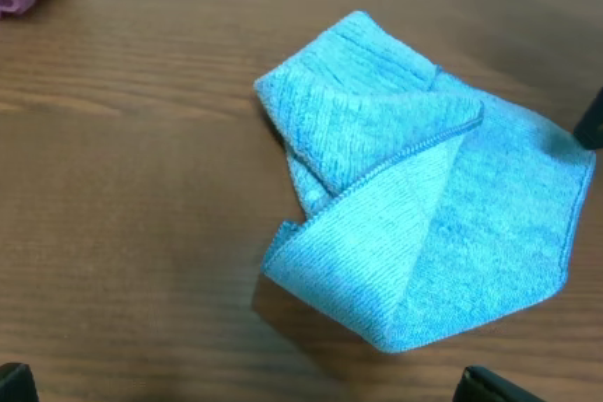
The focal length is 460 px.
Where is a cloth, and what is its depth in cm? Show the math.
Location: (472, 185)
Edges: (276, 125), (558, 289)
Size in the image = √((558 − 276)² + (289 − 125)²) = 326 px
Physical size ≈ 18.3 cm
Depth = focal length × physical size / size in the image = 460 × 18.3 / 326 = 25.8 cm
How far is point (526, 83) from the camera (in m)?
0.362
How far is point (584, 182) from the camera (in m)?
0.293
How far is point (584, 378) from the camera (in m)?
0.218
